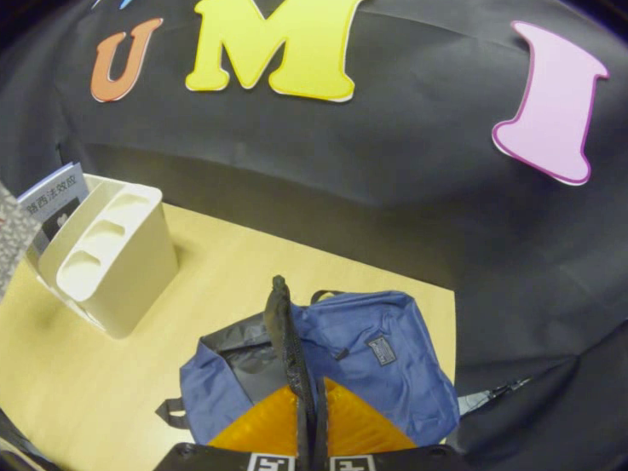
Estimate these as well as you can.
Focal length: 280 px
Estimate how far from the lens the schoolbag @ (365,360) is.
38.1 cm
What's the depth to the table @ (93,377)?
31.8 cm
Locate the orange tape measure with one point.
There isn't an orange tape measure in this view.
Looking at this photo, is point (246,453) farther from the camera than point (132,390)?
No
